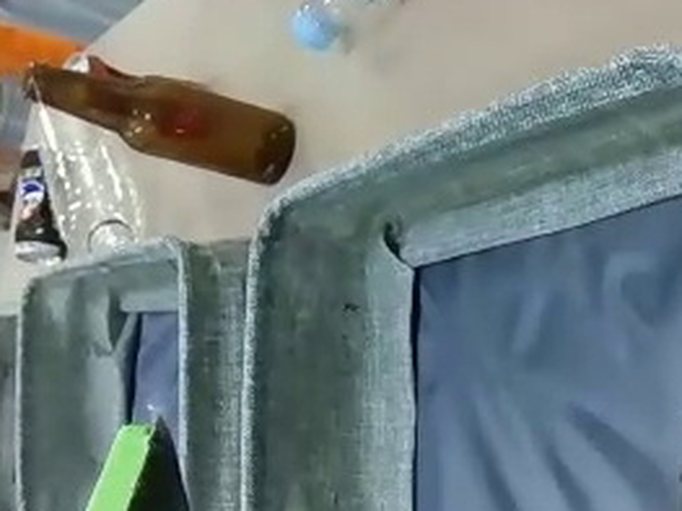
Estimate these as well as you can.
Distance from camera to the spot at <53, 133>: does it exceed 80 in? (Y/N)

N

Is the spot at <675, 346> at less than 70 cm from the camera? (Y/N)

Y

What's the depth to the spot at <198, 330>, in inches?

The camera is 22.1 in from the spot at <198, 330>.

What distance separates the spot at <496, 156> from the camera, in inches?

About 16.3 in from the camera.

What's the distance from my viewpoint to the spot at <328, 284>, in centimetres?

Approximately 53.2 cm.

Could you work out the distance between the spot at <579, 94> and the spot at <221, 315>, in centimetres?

They're about 30.0 cm apart.

